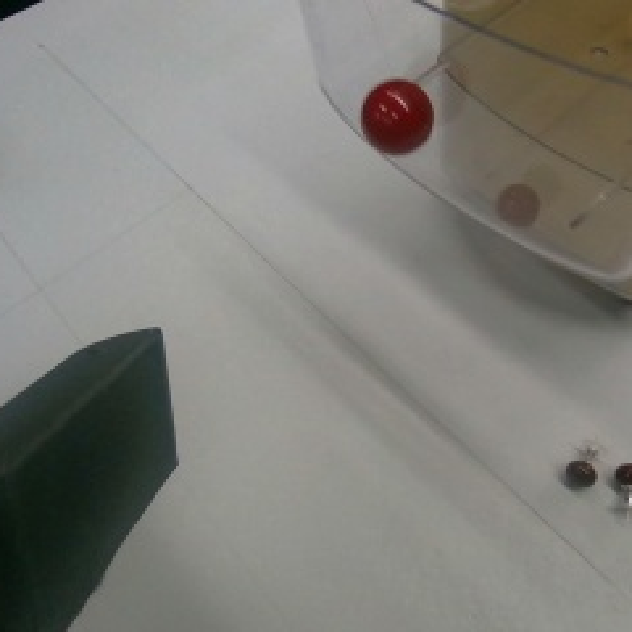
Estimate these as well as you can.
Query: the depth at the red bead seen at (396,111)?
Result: 13.0 centimetres
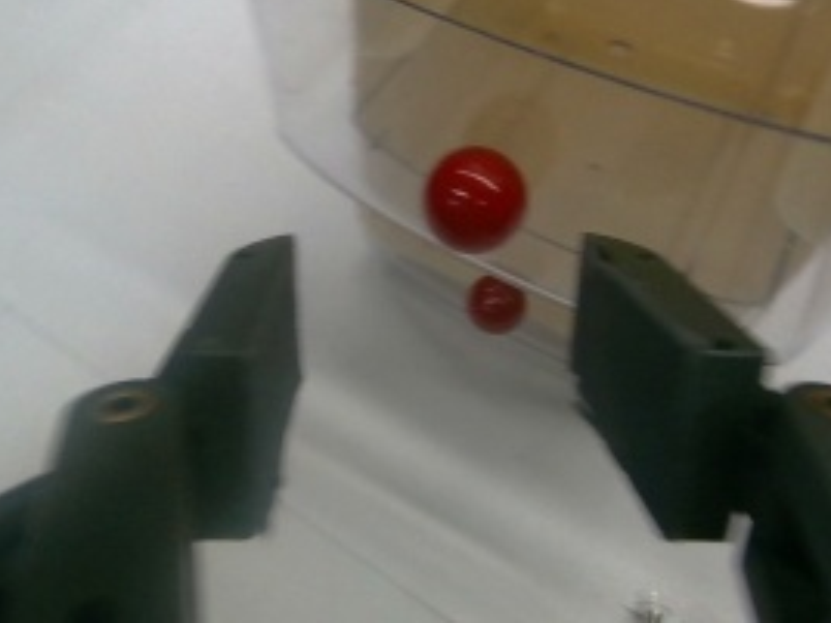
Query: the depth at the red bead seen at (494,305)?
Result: 19.0 centimetres
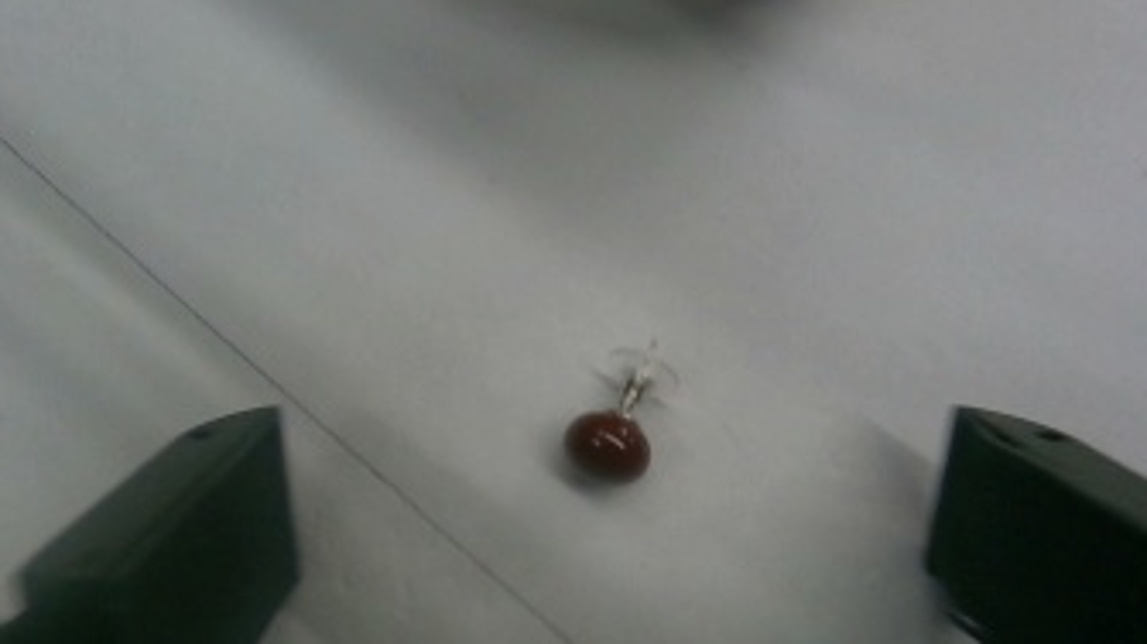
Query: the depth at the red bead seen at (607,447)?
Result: 9.5 centimetres
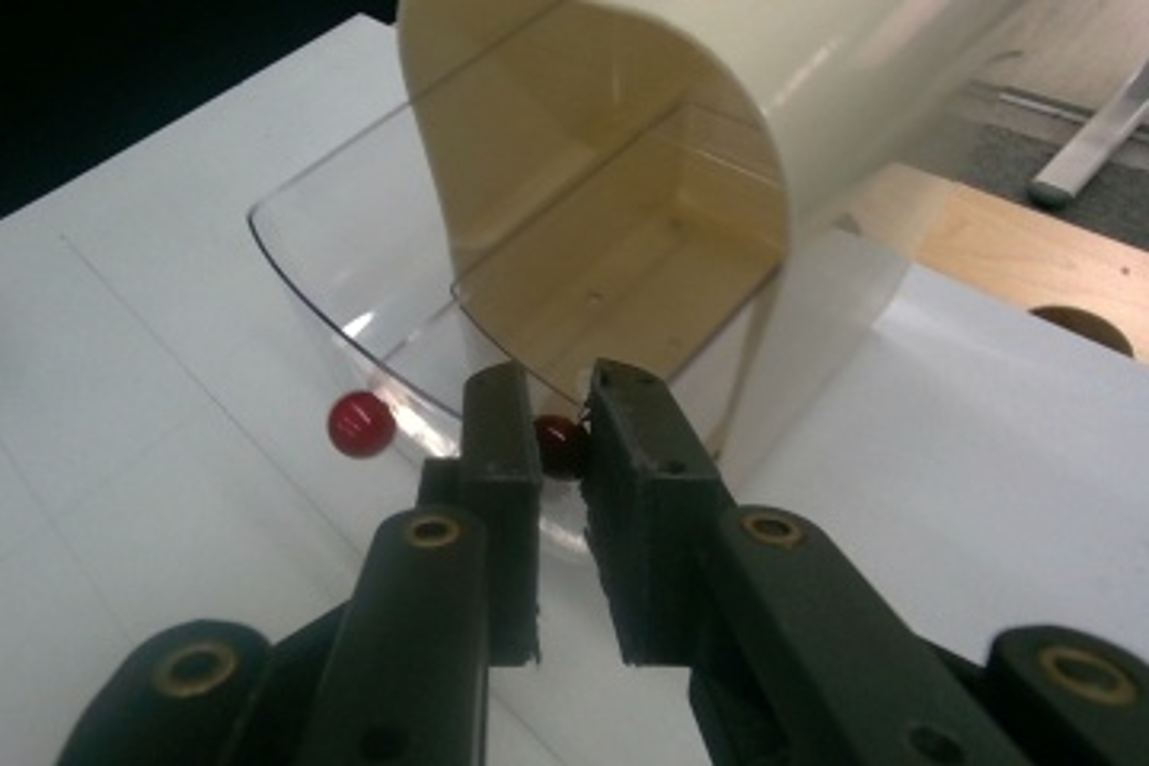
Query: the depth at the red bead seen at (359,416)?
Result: 16.9 centimetres
